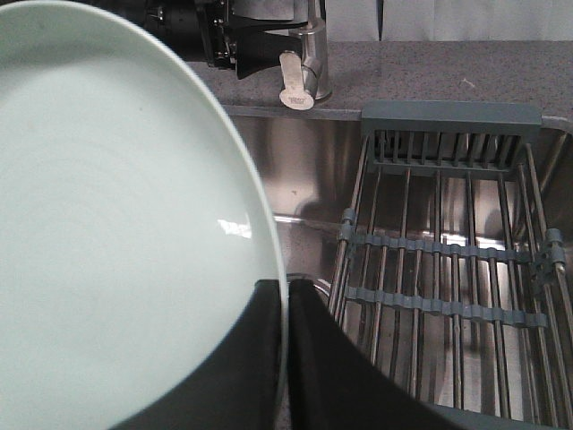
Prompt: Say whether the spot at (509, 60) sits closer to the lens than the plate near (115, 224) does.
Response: No

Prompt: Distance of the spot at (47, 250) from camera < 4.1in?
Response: No

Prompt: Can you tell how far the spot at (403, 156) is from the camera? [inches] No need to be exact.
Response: 22in

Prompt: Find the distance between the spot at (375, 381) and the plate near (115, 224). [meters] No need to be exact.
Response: 0.13m

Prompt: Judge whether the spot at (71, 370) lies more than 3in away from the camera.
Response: Yes

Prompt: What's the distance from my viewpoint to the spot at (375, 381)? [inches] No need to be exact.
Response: 3in

